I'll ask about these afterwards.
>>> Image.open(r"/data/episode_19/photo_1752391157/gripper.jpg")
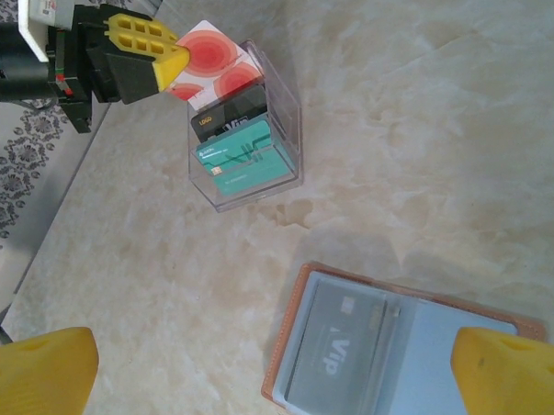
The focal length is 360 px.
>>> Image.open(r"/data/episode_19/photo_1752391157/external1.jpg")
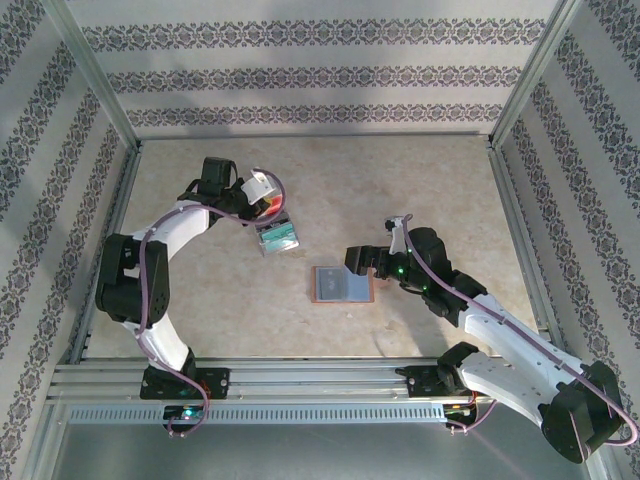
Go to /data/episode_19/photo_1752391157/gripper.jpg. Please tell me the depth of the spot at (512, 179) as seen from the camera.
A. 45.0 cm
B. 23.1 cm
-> B
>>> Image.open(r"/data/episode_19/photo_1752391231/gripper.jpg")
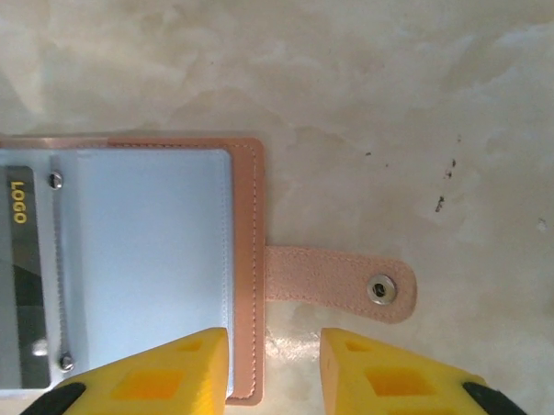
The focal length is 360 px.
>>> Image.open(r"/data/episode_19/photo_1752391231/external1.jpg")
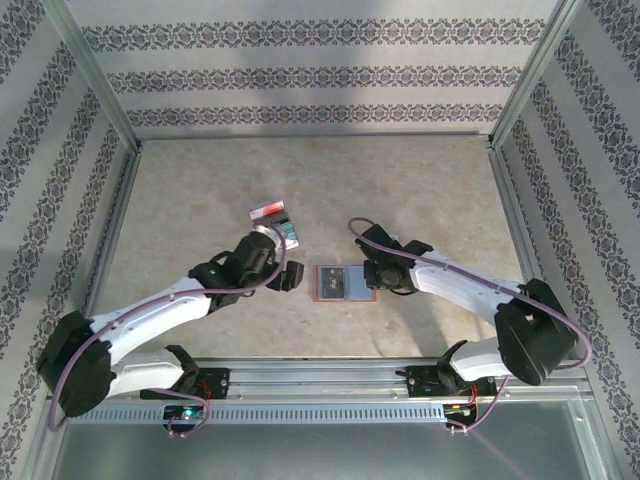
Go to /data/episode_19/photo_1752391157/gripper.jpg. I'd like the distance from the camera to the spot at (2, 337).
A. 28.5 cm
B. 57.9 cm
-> B
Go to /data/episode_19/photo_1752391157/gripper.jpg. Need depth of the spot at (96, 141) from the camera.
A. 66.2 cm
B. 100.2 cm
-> A
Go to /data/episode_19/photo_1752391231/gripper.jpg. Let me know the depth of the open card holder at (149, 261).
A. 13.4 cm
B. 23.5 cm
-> A
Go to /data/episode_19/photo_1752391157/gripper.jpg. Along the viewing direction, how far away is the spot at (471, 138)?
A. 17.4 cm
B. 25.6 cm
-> B
